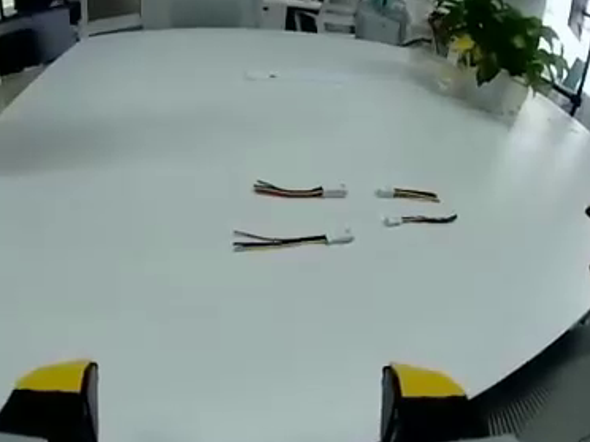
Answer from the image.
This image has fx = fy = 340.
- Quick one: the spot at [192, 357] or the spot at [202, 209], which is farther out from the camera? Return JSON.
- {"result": "spot at [202, 209]"}
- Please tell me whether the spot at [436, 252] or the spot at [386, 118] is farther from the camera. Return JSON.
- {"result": "spot at [386, 118]"}
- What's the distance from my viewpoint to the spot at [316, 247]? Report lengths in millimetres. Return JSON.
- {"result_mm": 275}
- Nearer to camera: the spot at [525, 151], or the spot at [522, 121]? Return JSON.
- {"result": "spot at [525, 151]"}
